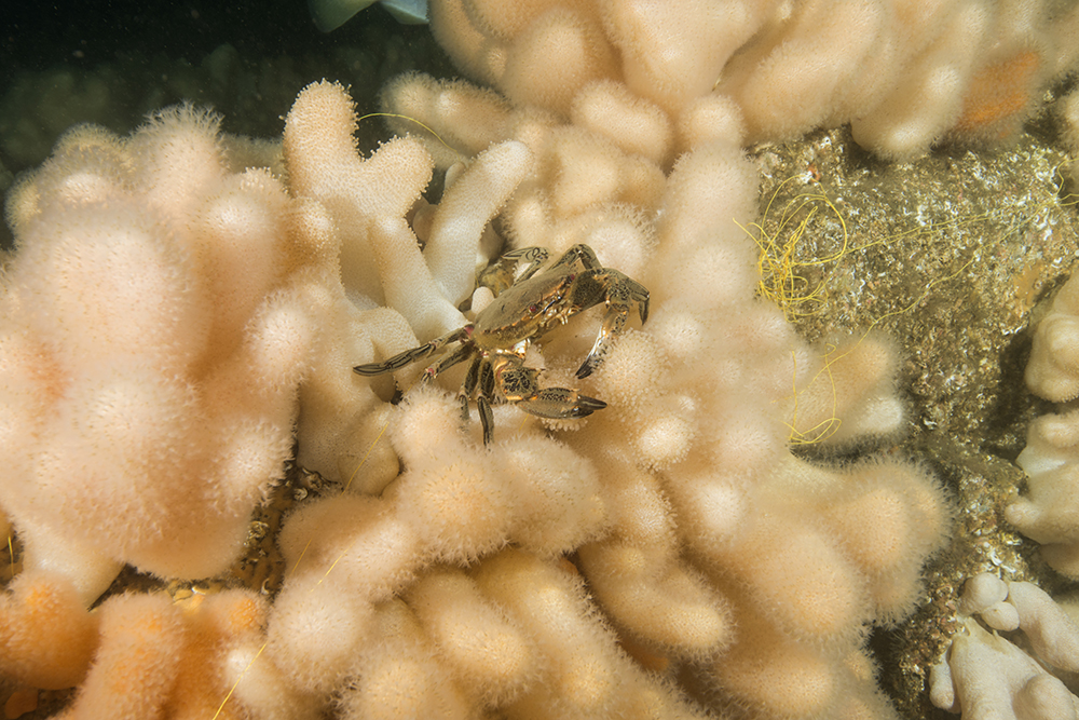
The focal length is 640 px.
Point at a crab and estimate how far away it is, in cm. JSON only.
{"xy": [526, 327], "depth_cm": 26.1}
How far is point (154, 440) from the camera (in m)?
0.172
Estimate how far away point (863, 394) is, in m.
0.294
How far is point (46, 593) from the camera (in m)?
0.186
